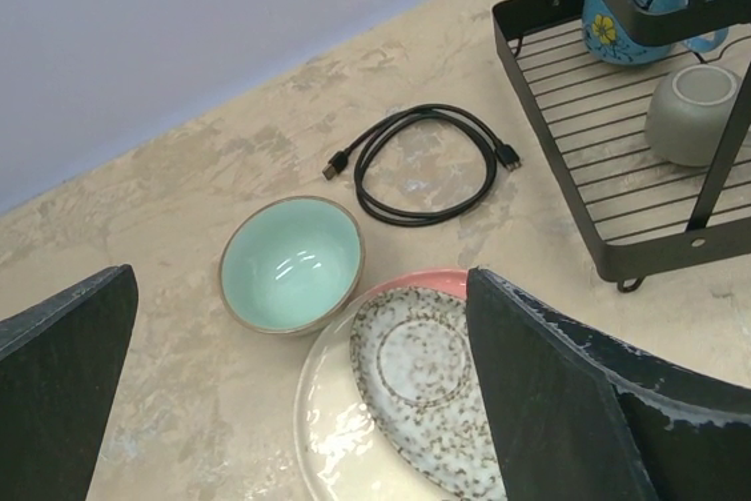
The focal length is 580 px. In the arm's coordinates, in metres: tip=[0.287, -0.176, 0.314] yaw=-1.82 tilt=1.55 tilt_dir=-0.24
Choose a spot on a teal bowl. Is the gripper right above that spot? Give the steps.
Teal bowl: pixel (289, 268)
Where the gripper would land: below the picture
Gap right in the picture: about -0.107 m
Gap up in the picture: about 0.182 m
Picture right, in the arm's axes = (cos(yaw), sin(yaw)) = (cos(-1.82), sin(-1.82)) = (-0.247, -0.969)
Picture up, in the arm's axes = (-sin(yaw), cos(yaw)) = (0.969, -0.247)
Move = gap right * picture right + gap up * picture up = -0.107 * (-0.247, -0.969) + 0.182 * (0.969, -0.247) = (0.203, 0.059) m
New position = tip + move = (0.287, -0.176) + (0.203, 0.059) = (0.490, -0.117) m
Distance to move = sqrt(0.203^2 + 0.059^2) = 0.211 m
Lined up (within 0.02 m)? 0.211 >= 0.02, so no
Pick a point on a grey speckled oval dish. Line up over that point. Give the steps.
Grey speckled oval dish: pixel (412, 355)
Where the gripper would land: below the picture
Gap right in the picture: about -0.015 m
Gap up in the picture: about 0.101 m
Picture right, in the arm's axes = (cos(yaw), sin(yaw)) = (cos(-1.82), sin(-1.82)) = (-0.247, -0.969)
Picture up, in the arm's axes = (-sin(yaw), cos(yaw)) = (0.969, -0.247)
Move = gap right * picture right + gap up * picture up = -0.015 * (-0.247, -0.969) + 0.101 * (0.969, -0.247) = (0.102, -0.010) m
New position = tip + move = (0.287, -0.176) + (0.102, -0.010) = (0.389, -0.186) m
Distance to move = sqrt(0.102^2 + (-0.010)^2) = 0.102 m
Lined up already (within 0.02 m)? 0.102 >= 0.02, so no
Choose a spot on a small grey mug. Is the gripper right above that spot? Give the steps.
Small grey mug: pixel (694, 97)
Where the gripper would land: below the picture
Gap right in the picture: about 0.215 m
Gap up in the picture: about 0.232 m
Picture right, in the arm's axes = (cos(yaw), sin(yaw)) = (cos(-1.82), sin(-1.82)) = (-0.247, -0.969)
Picture up, in the arm's axes = (-sin(yaw), cos(yaw)) = (0.969, -0.247)
Move = gap right * picture right + gap up * picture up = 0.215 * (-0.247, -0.969) + 0.232 * (0.969, -0.247) = (0.172, -0.266) m
New position = tip + move = (0.287, -0.176) + (0.172, -0.266) = (0.459, -0.442) m
Distance to move = sqrt(0.172^2 + (-0.266)^2) = 0.317 m
Lined up (within 0.02 m)? 0.317 >= 0.02, so no
